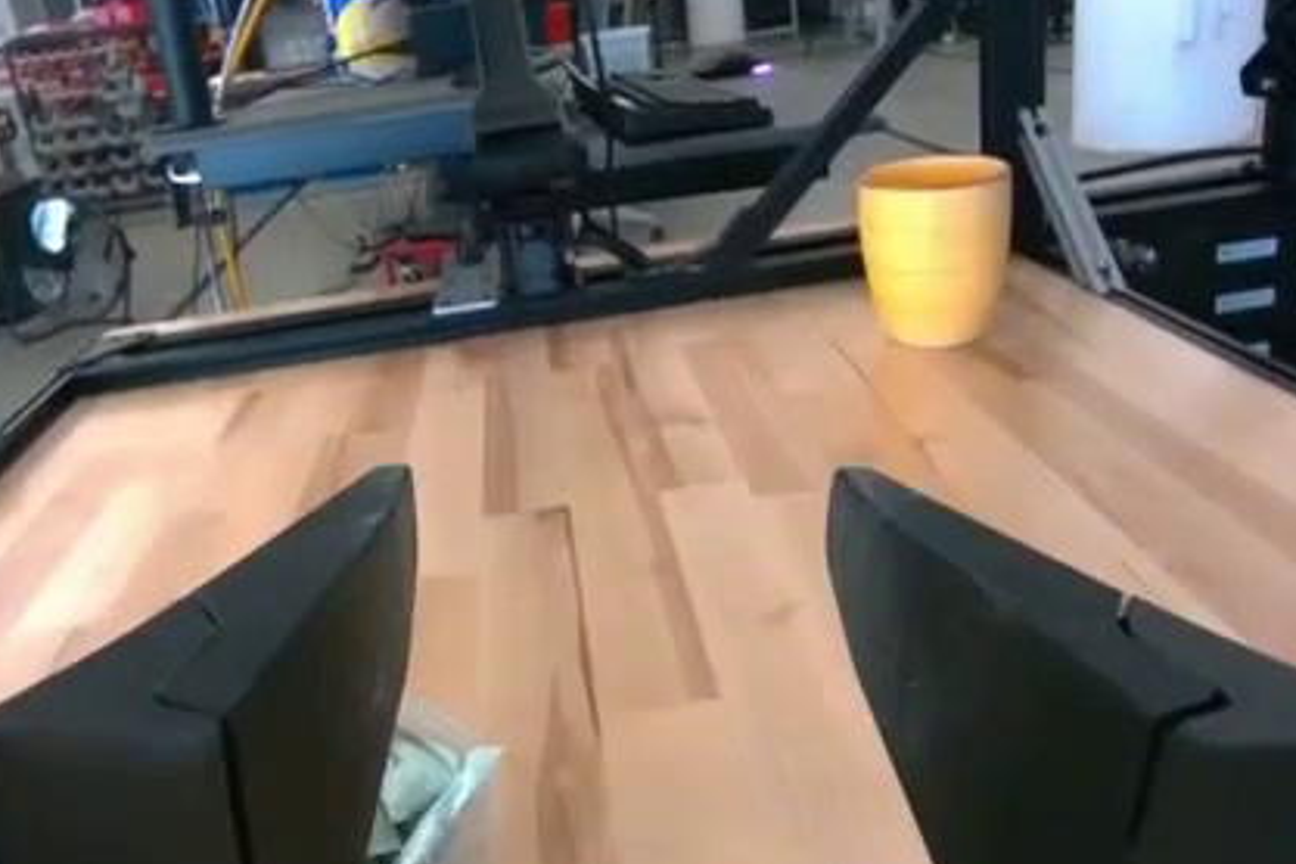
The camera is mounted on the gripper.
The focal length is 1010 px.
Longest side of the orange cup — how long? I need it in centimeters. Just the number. 12.5
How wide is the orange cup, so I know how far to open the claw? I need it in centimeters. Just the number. 8.5
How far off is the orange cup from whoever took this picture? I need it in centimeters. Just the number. 59.3
